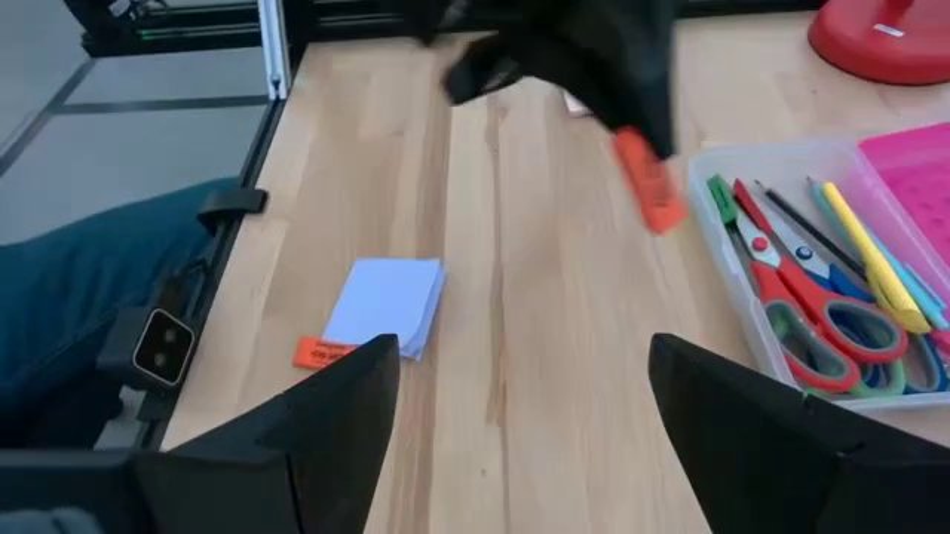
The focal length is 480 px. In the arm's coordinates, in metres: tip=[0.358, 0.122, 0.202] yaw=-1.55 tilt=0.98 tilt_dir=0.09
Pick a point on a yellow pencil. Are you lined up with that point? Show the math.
Yellow pencil: pixel (870, 255)
Going straight down, the gripper lands at: (534, 509)
Gap right in the picture ≈ 0.245 m
Gap up in the picture ≈ 0.152 m
Picture right, in the arm's axes = (cos(yaw), sin(yaw)) = (cos(-1.55), sin(-1.55)) = (0.021, -1.000)
Picture up, in the arm's axes = (-sin(yaw), cos(yaw)) = (1.000, 0.021)
Move = gap right · picture right + gap up · picture up = 0.245 · (0.021, -1.000) + 0.152 · (1.000, 0.021) = (0.157, -0.242) m
New position = tip + move = (0.358, 0.122) + (0.157, -0.242) = (0.515, -0.120) m
Length of the move = √(0.157² + (-0.242)²) = 0.288 m
Lined up (within 0.02 m)? 0.288 ≥ 0.02, so no
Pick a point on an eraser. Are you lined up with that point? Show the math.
Eraser: pixel (650, 181)
Going straight down, the gripper lands at: (534, 509)
Gap right in the picture ≈ 0.067 m
Gap up in the picture ≈ 0.121 m
Picture right, in the arm's axes = (cos(yaw), sin(yaw)) = (cos(-1.55), sin(-1.55)) = (0.021, -1.000)
Picture up, in the arm's axes = (-sin(yaw), cos(yaw)) = (1.000, 0.021)
Move = gap right · picture right + gap up · picture up = 0.067 · (0.021, -1.000) + 0.121 · (1.000, 0.021) = (0.122, -0.064) m
New position = tip + move = (0.358, 0.122) + (0.122, -0.064) = (0.480, 0.058) m
Length of the move = √(0.122² + (-0.064)²) = 0.138 m
Lined up (within 0.02 m)? 0.138 ≥ 0.02, so no
